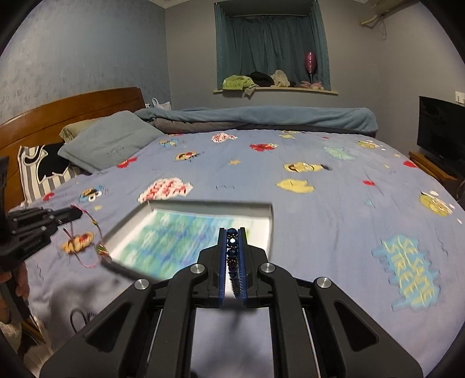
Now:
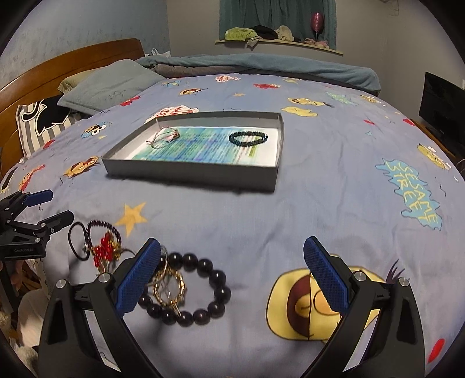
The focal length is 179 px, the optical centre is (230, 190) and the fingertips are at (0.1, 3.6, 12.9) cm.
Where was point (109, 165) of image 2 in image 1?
[102, 257]
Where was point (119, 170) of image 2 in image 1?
[112, 265]
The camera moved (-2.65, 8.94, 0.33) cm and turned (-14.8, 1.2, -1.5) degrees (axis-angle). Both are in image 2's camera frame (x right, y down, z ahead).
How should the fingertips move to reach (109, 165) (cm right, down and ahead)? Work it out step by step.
Match in image 1: (102, 257)
Lens distortion: too large to triangulate
Depth by eye ≈ 25.1 cm
Right of the camera ≈ -20.4 cm
Down from the camera ≈ -4.2 cm
From the fingertips = (right, down, depth) - fingertips = (-20.4, -4.2, 25.1) - (0.1, 3.6, 12.9) = (-20.5, -7.8, 12.2) cm
Between the fingers? no
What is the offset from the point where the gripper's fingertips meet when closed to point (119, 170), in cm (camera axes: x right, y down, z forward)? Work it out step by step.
Match in image 1: (112, 265)
Lens distortion: too large to triangulate
Depth by eye ≈ 25.1 cm
Right of the camera ≈ -18.0 cm
Down from the camera ≈ -3.2 cm
From the fingertips = (right, down, depth) - fingertips = (-18.0, -3.2, 25.1) - (0.1, 3.6, 12.9) = (-18.1, -6.8, 12.2) cm
Between the fingers? no
